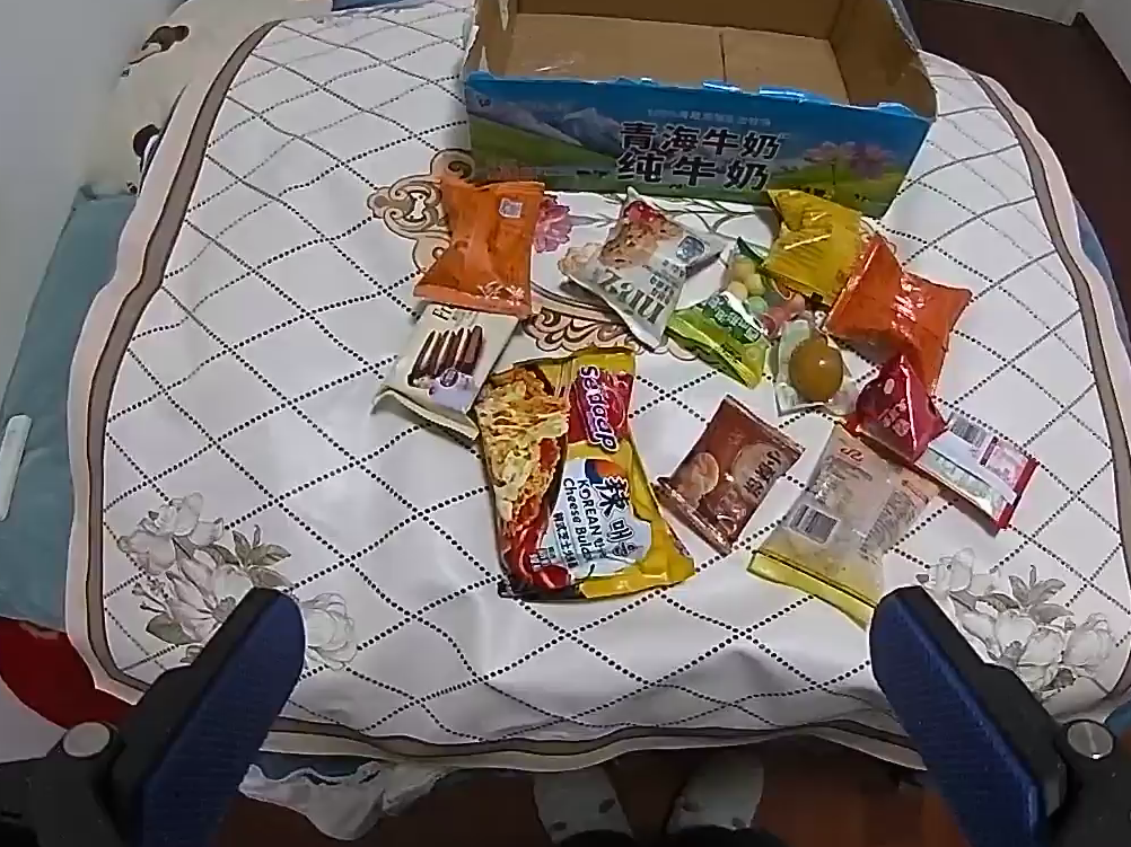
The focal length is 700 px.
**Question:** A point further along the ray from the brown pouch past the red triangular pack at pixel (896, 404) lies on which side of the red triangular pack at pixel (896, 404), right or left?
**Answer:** right

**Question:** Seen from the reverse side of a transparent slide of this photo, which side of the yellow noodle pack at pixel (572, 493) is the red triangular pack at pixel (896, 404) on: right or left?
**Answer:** left

